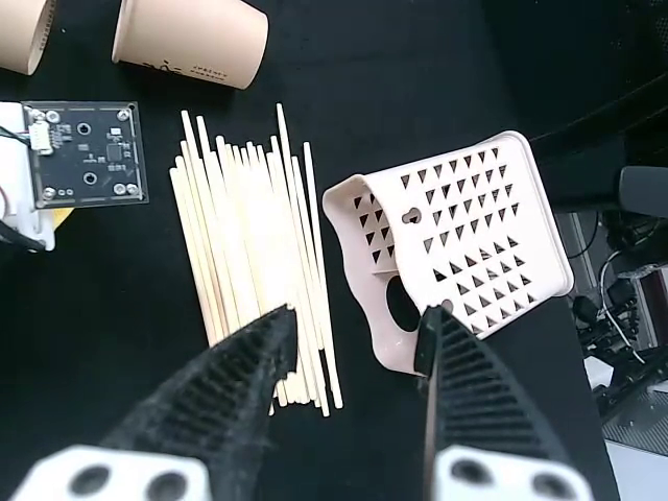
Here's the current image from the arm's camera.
> Give me the range from the camera to the point at 426,40.
44.3 cm
> the depth at the point at 476,173?
34.8 cm
> Which of the point at 618,204 and the point at 365,201 is at the front, depth-wise?
the point at 365,201
> Does the point at 661,55 sit beyond the 20 cm mark from the camera? (yes/no)
yes
